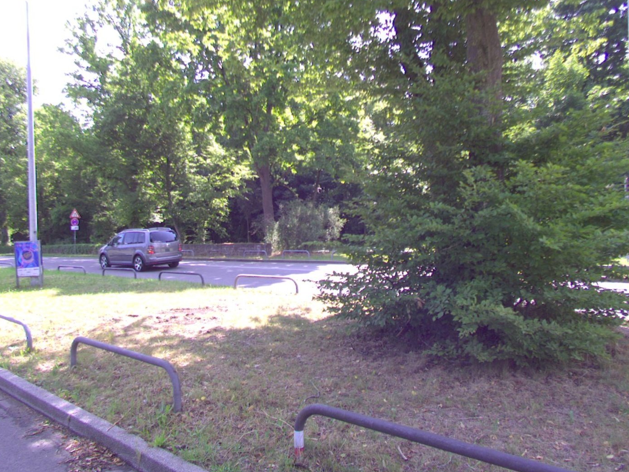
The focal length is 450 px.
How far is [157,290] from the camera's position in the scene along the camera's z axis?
32.9ft

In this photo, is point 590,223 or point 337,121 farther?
point 337,121

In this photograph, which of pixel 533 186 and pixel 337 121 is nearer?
pixel 533 186

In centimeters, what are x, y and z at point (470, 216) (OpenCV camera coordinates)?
(164, -20, 489)

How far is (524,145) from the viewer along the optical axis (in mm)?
4868

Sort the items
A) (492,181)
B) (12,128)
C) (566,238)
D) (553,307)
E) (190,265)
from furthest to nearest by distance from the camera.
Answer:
(12,128) > (190,265) > (553,307) > (492,181) > (566,238)

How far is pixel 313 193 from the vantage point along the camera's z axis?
4265cm

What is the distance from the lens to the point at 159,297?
891cm

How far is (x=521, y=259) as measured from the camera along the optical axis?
4.11 meters

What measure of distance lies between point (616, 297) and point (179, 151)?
27.9 m

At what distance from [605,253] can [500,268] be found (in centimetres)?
78

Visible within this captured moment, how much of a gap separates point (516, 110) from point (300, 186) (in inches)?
1580

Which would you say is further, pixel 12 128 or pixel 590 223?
pixel 12 128

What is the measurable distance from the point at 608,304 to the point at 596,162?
117 centimetres

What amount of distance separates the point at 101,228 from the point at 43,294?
32.3 metres

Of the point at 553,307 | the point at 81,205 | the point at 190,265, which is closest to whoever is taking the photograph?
the point at 553,307

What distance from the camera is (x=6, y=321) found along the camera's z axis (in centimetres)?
708

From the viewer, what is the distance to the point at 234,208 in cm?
4721

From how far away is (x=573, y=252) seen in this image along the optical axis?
3742 mm

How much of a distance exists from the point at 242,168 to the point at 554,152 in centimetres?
2776

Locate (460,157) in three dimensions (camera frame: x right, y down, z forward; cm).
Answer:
(148, -77, 470)

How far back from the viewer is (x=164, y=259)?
54.4 ft

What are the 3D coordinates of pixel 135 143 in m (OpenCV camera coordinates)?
(-11.98, -6.04, 29.56)
